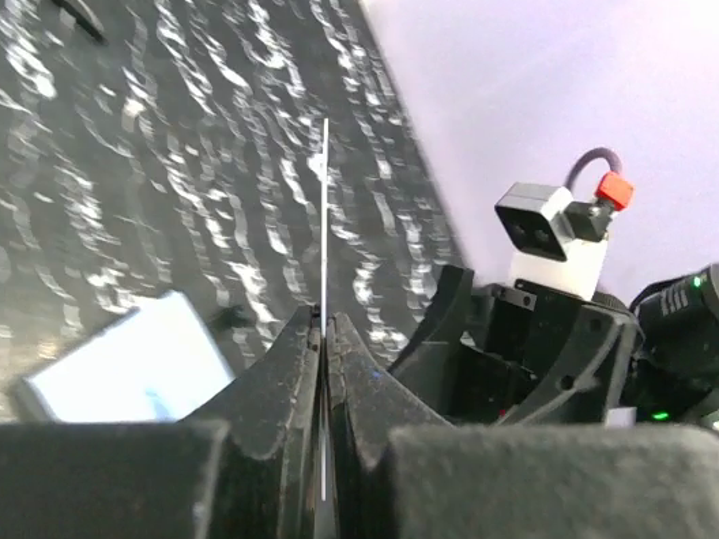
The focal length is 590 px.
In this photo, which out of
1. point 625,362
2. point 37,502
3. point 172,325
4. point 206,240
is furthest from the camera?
point 206,240

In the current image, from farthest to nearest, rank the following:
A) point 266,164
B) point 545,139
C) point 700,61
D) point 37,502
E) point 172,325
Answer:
1. point 545,139
2. point 700,61
3. point 266,164
4. point 172,325
5. point 37,502

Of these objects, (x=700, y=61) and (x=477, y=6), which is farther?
(x=477, y=6)

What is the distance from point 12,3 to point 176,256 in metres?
0.248

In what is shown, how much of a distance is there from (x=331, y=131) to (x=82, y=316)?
403 mm

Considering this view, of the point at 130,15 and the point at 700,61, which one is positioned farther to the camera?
the point at 700,61

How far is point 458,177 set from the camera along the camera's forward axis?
88.7 centimetres

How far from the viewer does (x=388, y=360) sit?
2.201 feet

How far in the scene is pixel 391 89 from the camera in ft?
2.857

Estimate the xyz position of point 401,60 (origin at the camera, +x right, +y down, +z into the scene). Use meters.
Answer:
(0.063, -0.323, 0.903)

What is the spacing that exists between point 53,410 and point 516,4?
72.9cm

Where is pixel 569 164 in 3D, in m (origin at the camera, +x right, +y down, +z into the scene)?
(0.277, -0.140, 0.785)

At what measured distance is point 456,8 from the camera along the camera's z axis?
83.3cm

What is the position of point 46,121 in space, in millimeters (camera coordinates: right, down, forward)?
(-251, -118, 454)

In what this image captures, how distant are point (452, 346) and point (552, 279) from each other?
2.98 inches

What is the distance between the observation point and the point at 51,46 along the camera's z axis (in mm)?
478

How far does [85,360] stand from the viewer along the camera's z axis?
1.345ft

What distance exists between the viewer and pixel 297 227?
2.065 ft

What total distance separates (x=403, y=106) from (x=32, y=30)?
1.759ft

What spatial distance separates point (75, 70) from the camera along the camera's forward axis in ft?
1.604

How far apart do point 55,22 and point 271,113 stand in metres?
0.239

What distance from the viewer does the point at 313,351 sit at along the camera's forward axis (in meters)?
0.120
